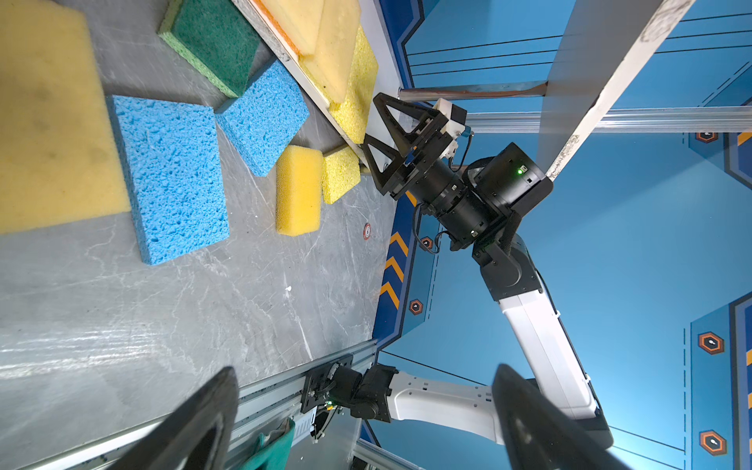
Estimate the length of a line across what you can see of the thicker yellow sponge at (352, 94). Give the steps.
Actual span ~ 12.6 cm
Edge pixels: (345, 131), (364, 34)
Span in pixels = sqrt((364 - 345)**2 + (131 - 34)**2) = 99 px
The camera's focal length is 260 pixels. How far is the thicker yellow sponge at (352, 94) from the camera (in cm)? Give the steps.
Depth = focal length * actual span / span in pixels = 260 * 12.6 / 99 = 33.1 cm
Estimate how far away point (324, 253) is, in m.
0.487
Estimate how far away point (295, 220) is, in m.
0.356
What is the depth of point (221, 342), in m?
0.304
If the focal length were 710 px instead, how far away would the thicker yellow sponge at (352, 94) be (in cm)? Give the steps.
Depth = focal length * actual span / span in pixels = 710 * 12.6 / 99 = 90.4 cm
